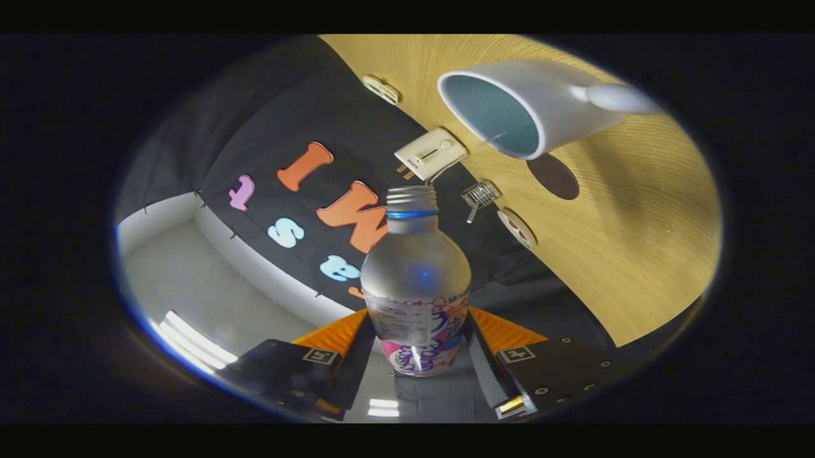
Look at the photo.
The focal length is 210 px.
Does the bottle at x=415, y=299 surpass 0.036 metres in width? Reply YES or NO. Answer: YES
